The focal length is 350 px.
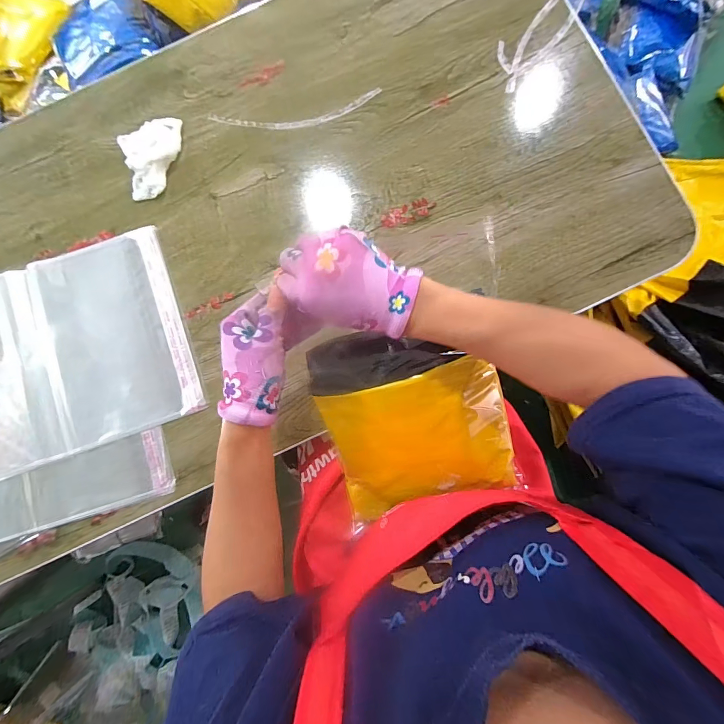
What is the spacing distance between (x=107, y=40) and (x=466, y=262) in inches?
34.49

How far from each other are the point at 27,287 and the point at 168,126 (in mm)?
298

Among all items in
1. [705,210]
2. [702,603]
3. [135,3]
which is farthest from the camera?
[705,210]

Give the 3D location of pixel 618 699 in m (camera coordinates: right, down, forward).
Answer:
(0.116, 0.153, 0.157)

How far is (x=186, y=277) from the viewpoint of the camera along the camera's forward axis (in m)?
0.47

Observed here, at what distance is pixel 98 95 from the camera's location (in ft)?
1.65

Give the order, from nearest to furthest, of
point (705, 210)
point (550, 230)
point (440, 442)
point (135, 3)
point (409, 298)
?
point (409, 298)
point (440, 442)
point (550, 230)
point (135, 3)
point (705, 210)

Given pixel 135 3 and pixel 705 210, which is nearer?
pixel 135 3

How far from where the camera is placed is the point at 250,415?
301 mm

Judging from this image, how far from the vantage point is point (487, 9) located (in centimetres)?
49.1

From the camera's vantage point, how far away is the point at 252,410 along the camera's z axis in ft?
0.99

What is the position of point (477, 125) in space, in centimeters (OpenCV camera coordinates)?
(16.0, -32.7, 48.0)

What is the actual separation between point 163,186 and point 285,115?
0.651 feet

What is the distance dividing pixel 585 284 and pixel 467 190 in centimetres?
19.9

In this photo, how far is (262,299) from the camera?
325mm

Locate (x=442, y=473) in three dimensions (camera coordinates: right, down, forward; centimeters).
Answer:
(9.4, 13.1, 40.5)

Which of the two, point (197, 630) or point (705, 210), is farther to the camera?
point (705, 210)

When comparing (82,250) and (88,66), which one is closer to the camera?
(82,250)

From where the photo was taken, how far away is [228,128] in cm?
49.2

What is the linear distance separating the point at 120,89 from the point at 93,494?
574mm

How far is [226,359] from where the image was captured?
1.011ft

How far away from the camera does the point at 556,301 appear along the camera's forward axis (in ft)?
1.47

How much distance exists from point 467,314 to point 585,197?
32.4cm
